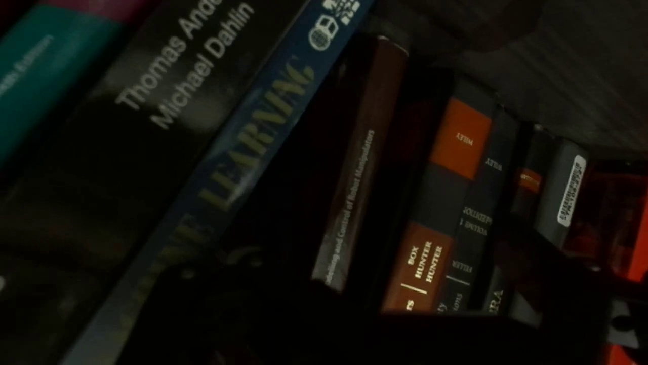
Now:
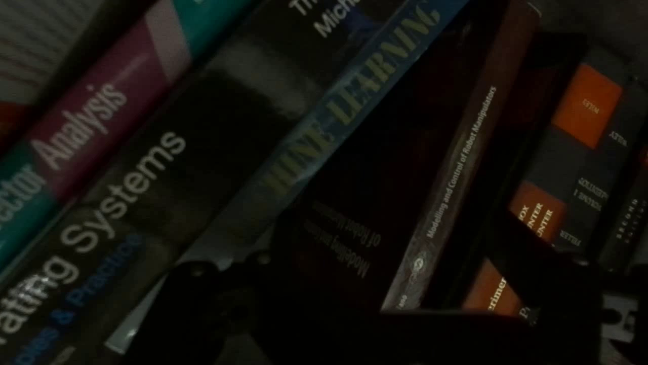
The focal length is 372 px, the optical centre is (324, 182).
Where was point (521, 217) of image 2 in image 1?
[412, 258]
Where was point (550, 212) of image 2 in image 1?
[439, 248]
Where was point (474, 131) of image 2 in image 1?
[357, 176]
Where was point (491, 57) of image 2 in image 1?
[366, 100]
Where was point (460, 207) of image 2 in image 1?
[353, 255]
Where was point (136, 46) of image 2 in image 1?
out of view
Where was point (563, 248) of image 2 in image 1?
[457, 277]
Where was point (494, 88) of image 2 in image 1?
[372, 131]
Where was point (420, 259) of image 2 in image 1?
hidden
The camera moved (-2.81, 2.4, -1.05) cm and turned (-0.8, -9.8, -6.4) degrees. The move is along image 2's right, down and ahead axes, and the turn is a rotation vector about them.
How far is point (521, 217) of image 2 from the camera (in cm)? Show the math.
In image 1: (412, 258)
Lens distortion: small
Without the rotation = (412, 258) rotated by (0.8, 9.8, 6.4) degrees = (473, 270)
Parallax in y = 270 - 217 = 53 px
Pixels from centre = 270 - 182 = 88 px
Depth = (focal length * move down - pixels from centre * move ahead) / parallax = (372 * 2.4 - 88 * (-1.05)) / 53 = (892.8 - (-92.4)) / 53 = 985.2 / 53 = 18.6 cm
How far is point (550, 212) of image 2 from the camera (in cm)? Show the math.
In image 1: (439, 248)
Lens distortion: small
Without the rotation = (439, 248) rotated by (0.8, 9.8, 6.4) degrees = (504, 264)
Parallax in y = 264 - 212 = 52 px
Pixels from centre = 264 - 182 = 82 px
Depth = (focal length * move down - pixels from centre * move ahead) / parallax = (372 * 2.4 - 82 * (-1.05)) / 52 = (892.8 - (-86.1)) / 52 = 978.9 / 52 = 18.8 cm
